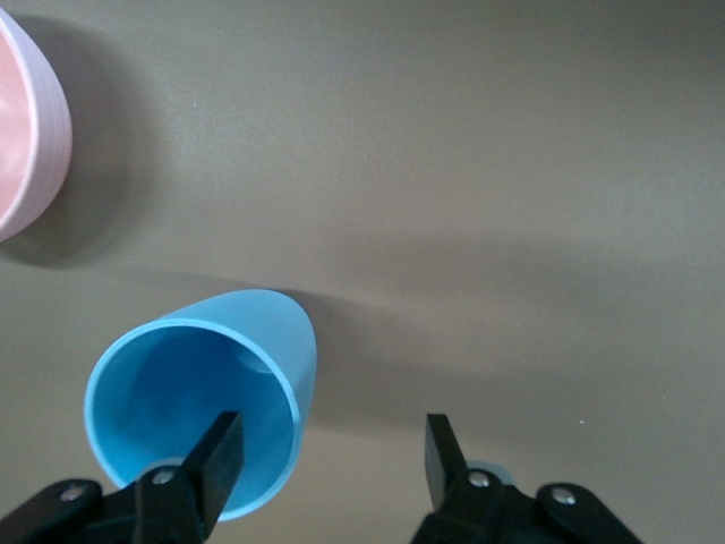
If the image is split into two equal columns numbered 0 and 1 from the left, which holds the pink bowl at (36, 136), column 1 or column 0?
Column 0.

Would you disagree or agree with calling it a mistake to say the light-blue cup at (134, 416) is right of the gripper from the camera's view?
Agree.

